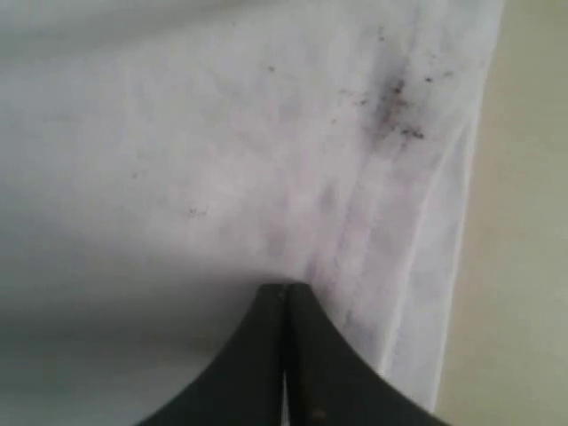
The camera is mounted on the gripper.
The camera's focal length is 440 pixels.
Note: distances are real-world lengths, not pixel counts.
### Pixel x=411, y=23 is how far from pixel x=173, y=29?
Roughly 6.4 centimeters.

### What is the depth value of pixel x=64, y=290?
Roughly 11.5 centimeters.

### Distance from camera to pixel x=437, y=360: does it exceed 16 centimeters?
No.

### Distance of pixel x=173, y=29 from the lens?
Roughly 11.5 centimeters.

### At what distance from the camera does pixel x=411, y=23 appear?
Roughly 11.9 centimeters.

